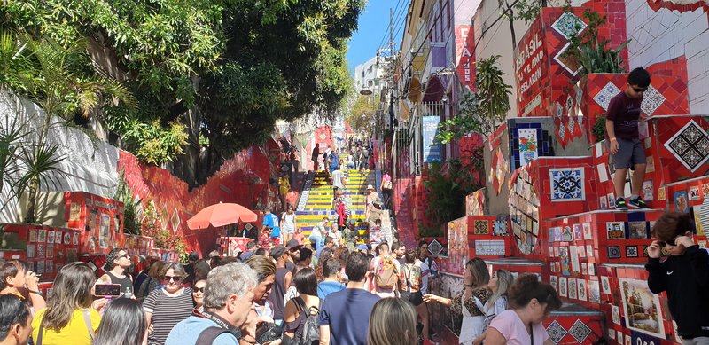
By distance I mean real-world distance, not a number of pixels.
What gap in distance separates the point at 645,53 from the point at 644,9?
2.09 ft

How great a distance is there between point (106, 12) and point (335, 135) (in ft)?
205

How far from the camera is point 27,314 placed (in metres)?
4.02

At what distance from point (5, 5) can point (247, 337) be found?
1003 centimetres

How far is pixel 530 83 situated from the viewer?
1092 cm

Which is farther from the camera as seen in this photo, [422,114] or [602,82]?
[422,114]

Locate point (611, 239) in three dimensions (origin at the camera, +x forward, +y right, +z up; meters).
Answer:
(6.65, 2.58, -0.67)

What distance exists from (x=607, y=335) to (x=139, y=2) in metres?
11.6

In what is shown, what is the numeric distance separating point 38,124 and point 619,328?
9.01 meters

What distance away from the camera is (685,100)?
8562 mm

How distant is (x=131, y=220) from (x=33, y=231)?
5.17m

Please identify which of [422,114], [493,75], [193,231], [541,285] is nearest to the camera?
[541,285]

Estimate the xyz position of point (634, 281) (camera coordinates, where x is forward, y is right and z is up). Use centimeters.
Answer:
(582, 247, -96)

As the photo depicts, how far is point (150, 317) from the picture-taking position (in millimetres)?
5078

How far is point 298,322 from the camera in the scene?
5.93m

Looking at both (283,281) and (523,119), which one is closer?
(283,281)

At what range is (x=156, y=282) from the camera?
8.43 metres

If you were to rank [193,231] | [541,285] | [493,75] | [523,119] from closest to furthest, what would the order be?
1. [541,285]
2. [523,119]
3. [493,75]
4. [193,231]

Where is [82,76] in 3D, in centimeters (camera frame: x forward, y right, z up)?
(1365, -559, 197)

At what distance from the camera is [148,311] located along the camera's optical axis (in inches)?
211

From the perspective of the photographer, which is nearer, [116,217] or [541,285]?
[541,285]

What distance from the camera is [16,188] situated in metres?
10.0

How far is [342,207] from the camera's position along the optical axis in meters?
22.5
